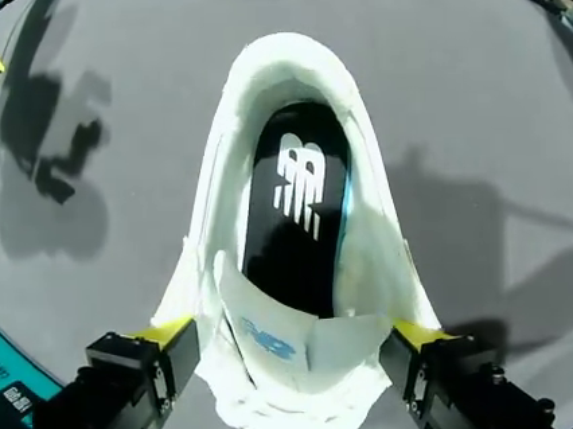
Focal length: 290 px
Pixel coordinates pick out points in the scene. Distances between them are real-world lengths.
Please estimate how far pixel 90,339 lies from pixel 300,203.
Approx. 25.7 cm
depth of pixel 105,10
Approx. 22.3 cm
Let me know whether pixel 300,203 is farther from the camera than 7 cm. Reply YES or NO.
YES
what is distance of pixel 70,331 to the camera
Approx. 22.4 cm
